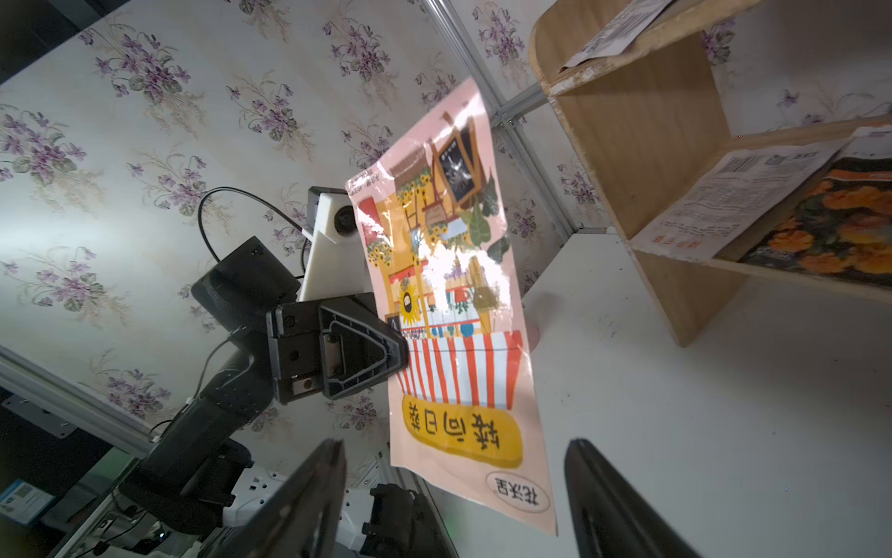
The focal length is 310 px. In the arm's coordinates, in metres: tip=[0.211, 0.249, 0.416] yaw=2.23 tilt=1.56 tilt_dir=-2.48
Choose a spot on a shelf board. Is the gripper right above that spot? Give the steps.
Shelf board: at (667, 28)
Spot straight below the gripper: (549, 542)
Offset right in the image ≈ 0.196 m
Offset up in the image ≈ 0.199 m
Image right, in the arm's axes = (cos(yaw), sin(yaw)) = (cos(2.23), sin(2.23)) = (-0.612, 0.790)
Image up, in the arm's axes = (-sin(yaw), cos(yaw)) = (-0.790, -0.612)
Move = offset right × image right + offset up × image up = 0.196 × (-0.612, 0.790) + 0.199 × (-0.790, -0.612) = (-0.277, 0.033) m
Goal = tip + move = (0.211, 0.249) + (-0.277, 0.033) = (-0.066, 0.282) m
Distance to move = √((-0.277)² + 0.033²) = 0.279 m
Lined up (within 0.02 m)? 0.279 ≥ 0.02, so no
